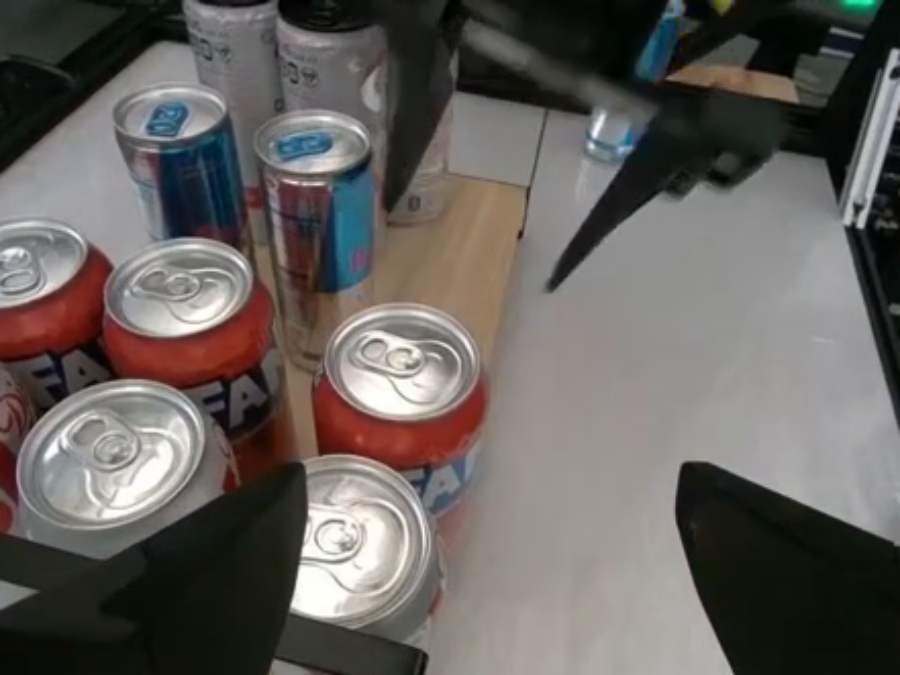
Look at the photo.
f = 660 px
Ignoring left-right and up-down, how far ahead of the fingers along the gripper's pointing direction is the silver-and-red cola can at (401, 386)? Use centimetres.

11.1 centimetres in the pointing direction.

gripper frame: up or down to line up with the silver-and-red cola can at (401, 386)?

It's down in the gripper's frame.

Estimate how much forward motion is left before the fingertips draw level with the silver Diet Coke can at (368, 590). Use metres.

0.051 metres from the fingertips.

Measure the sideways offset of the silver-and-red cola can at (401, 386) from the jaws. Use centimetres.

It comes to 1.9 centimetres to the left.

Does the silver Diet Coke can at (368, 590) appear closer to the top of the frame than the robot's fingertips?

No.

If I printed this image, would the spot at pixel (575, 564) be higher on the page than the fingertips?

No.

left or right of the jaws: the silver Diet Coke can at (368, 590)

Confirmed: left.

